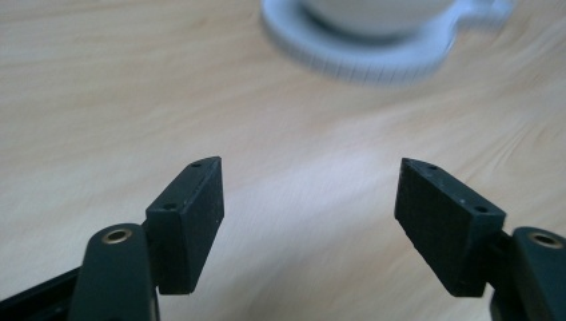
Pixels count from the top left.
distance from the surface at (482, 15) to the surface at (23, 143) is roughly 14.9 inches
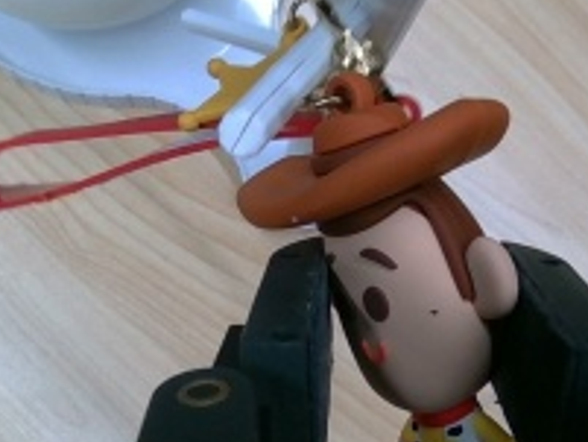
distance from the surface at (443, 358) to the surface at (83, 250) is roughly 9.6 inches
